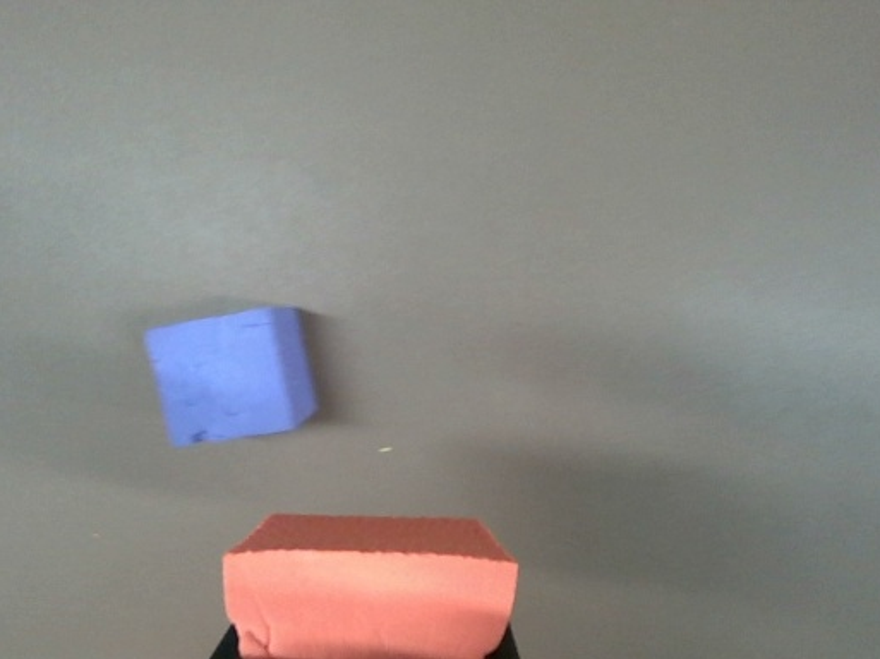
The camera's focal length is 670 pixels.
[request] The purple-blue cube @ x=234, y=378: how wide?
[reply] 8 centimeters, roughly.
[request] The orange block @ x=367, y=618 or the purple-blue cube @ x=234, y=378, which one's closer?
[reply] Pretty sure it's the orange block.
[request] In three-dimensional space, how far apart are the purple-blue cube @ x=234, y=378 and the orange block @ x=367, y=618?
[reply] Estimated: 21 centimeters.
